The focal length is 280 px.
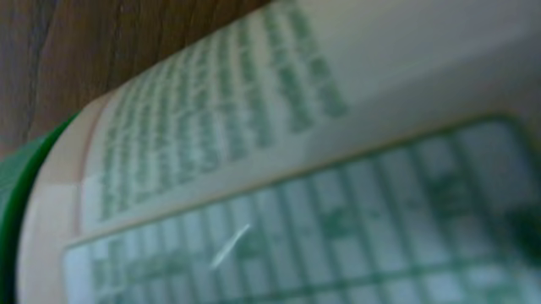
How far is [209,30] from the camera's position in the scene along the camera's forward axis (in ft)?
0.220

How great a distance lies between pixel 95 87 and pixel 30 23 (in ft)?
0.066

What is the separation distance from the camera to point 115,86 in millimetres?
78

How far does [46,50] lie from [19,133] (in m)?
0.037

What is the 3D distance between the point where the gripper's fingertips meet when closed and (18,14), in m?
0.097

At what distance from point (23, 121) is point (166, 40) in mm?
60

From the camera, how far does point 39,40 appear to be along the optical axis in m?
0.072

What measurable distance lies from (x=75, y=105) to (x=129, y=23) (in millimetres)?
34

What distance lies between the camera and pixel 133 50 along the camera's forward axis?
2.79 inches

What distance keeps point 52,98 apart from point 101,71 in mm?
21

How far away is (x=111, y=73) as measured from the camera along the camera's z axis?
76 mm

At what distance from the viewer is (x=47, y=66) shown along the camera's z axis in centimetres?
7.6

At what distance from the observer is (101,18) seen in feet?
0.219

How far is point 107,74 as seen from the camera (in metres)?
0.076

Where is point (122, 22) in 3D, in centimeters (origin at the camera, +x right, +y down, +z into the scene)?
(-3.6, -3.2, 6.7)

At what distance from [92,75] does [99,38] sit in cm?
1.2

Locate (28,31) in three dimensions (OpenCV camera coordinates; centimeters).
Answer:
(-6.2, -3.1, 7.1)

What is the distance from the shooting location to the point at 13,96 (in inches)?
3.27

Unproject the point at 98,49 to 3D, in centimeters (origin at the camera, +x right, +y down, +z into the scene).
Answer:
(-4.5, -2.7, 7.2)
